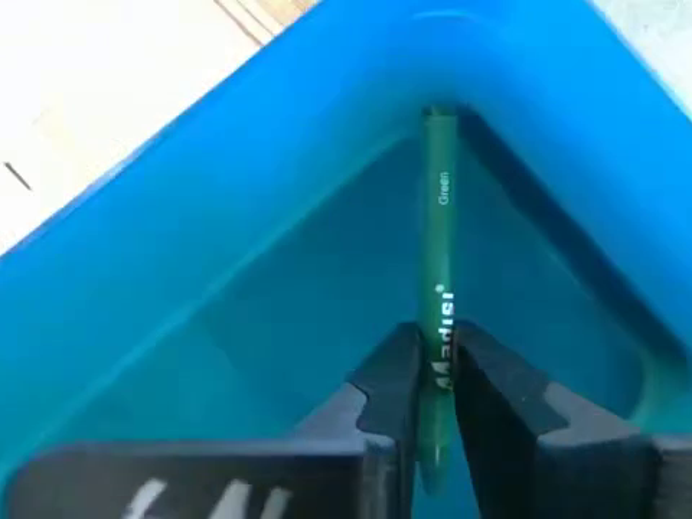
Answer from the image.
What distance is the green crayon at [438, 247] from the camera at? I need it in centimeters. Roughly 10 centimeters from the viewpoint.
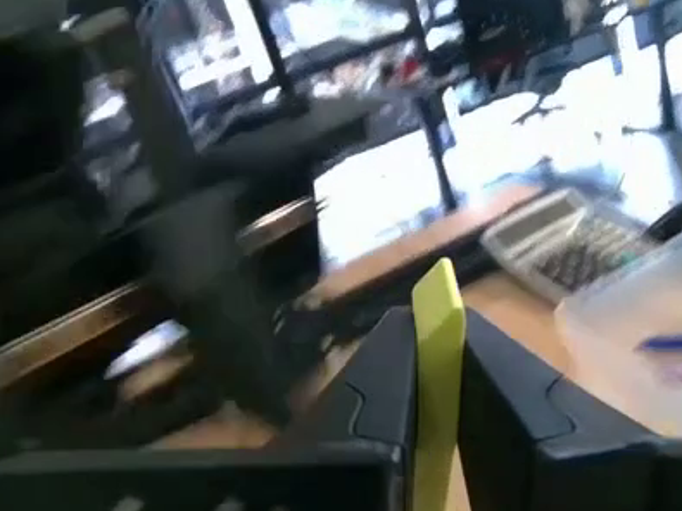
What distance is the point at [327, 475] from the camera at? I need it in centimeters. Roughly 4 centimeters from the viewpoint.
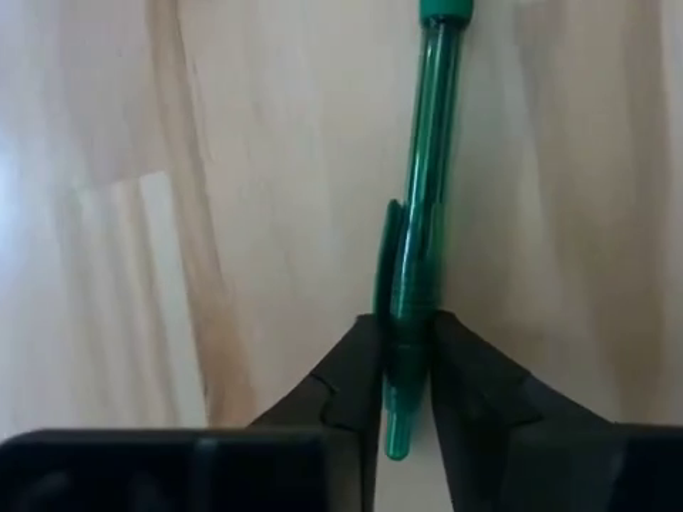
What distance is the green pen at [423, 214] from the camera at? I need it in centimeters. Roughly 9 centimeters from the viewpoint.
